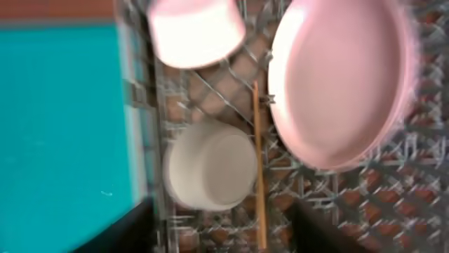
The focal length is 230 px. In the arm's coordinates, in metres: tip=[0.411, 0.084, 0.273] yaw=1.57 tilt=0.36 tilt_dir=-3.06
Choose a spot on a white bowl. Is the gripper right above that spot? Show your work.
White bowl: at (211, 158)
Going straight down, the gripper lands at: (228, 144)
Gap right in the image ≈ -0.018 m
Gap up in the image ≈ -0.013 m
Image right, in the arm's axes = (cos(yaw), sin(yaw)) = (cos(1.57), sin(1.57)) = (0.001, 1.000)
Image up, in the arm's axes = (-sin(yaw), cos(yaw)) = (-1.000, 0.001)
Move = gap right × image right + gap up × image up = -0.018 × (0.001, 1.000) + (-0.013) × (-1.000, 0.001) = (0.013, -0.018) m
New position = tip + move = (0.411, 0.084) + (0.013, -0.018) = (0.424, 0.066) m
Length of the move = √(0.013² + (-0.018)²) = 0.022 m
Lined up (within 0.02 m)? 0.022 ≥ 0.02, so no
